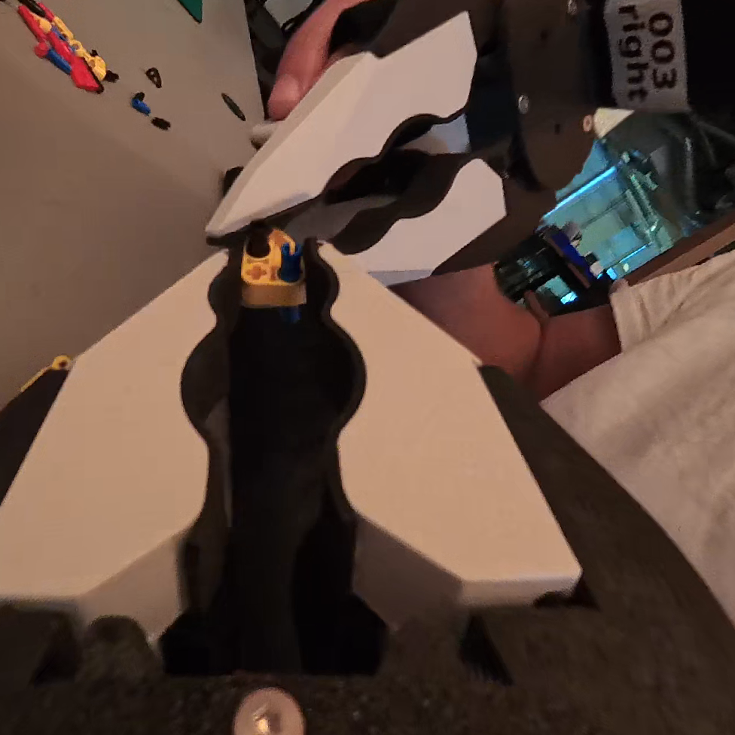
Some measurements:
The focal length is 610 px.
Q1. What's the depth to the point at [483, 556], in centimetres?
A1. 7.2

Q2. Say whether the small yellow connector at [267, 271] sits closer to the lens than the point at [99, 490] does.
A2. no

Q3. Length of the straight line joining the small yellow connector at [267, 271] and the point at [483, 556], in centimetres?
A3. 8.8

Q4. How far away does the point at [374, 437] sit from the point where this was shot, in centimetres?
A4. 8.5

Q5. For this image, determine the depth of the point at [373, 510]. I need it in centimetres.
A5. 7.5

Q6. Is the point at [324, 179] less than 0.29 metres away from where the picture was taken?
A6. yes

